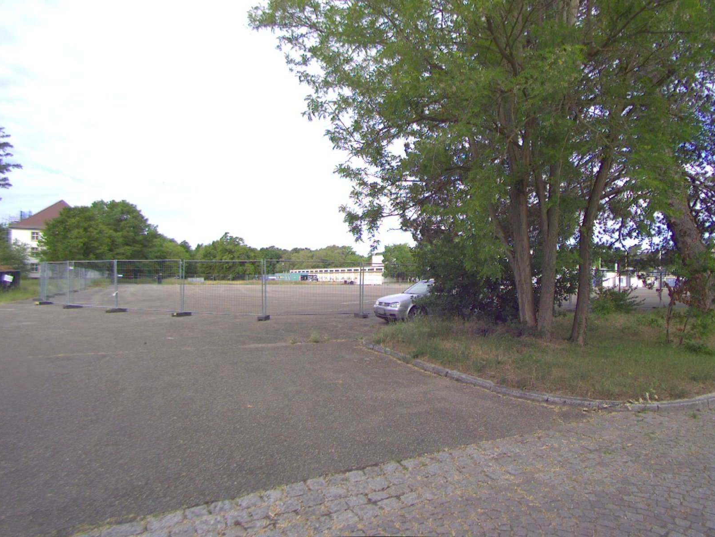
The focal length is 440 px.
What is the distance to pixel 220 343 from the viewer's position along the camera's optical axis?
9.75m

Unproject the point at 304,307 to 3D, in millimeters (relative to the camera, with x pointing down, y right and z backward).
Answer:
(1618, -2260, -19323)

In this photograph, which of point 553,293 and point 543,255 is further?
point 553,293

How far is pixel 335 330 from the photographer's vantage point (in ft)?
39.6

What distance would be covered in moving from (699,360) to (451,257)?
5.39m

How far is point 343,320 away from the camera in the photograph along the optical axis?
14202mm

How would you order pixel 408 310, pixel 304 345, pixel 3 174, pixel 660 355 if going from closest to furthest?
pixel 660 355 < pixel 304 345 < pixel 408 310 < pixel 3 174

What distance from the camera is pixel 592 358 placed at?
694cm

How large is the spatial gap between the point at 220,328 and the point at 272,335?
195 centimetres

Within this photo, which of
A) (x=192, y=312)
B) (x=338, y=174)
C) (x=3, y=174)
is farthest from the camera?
(x=3, y=174)

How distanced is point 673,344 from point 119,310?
1716 centimetres

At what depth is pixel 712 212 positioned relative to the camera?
18200 mm

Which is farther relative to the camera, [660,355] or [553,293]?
[553,293]

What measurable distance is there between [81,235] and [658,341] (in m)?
75.8

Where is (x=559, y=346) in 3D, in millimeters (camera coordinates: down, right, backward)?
(1406, 3818, -8049)

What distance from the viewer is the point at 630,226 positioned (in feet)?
19.2

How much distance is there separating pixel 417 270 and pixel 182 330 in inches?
248

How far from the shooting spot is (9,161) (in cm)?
7589

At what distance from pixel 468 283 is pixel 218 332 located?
6.41m

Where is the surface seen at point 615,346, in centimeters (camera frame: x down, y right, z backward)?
(144, 499, -817)

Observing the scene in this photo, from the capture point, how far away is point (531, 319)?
29.5ft

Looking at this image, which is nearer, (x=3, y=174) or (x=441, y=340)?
(x=441, y=340)

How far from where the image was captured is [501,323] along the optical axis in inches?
371
